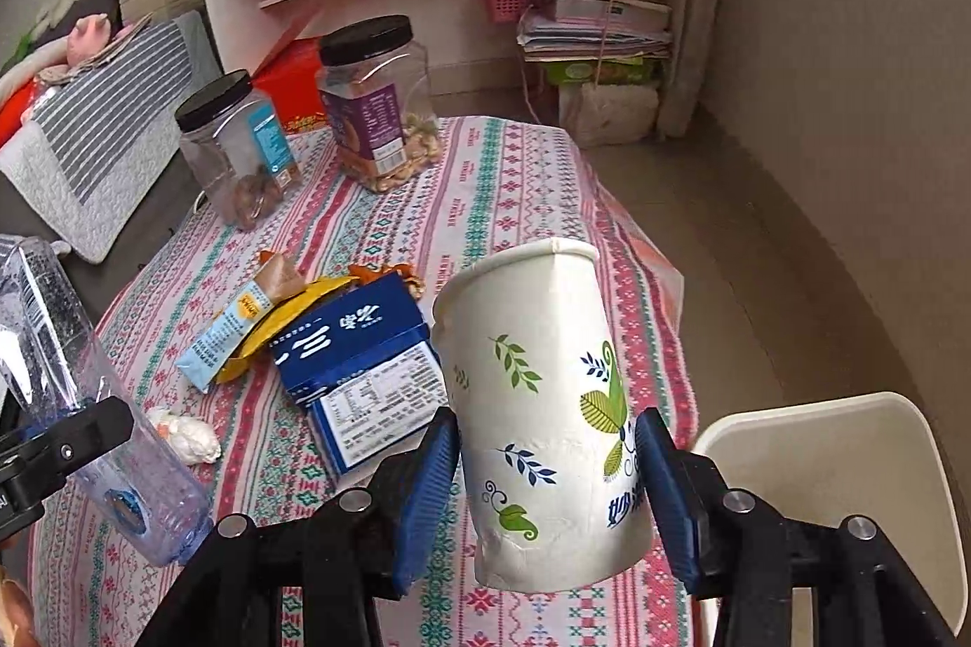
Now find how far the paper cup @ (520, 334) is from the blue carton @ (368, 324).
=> 19.5 cm
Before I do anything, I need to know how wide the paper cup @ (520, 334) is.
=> 4.0 cm
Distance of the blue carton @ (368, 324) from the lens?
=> 25.8 cm
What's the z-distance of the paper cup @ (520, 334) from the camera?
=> 9.6 cm
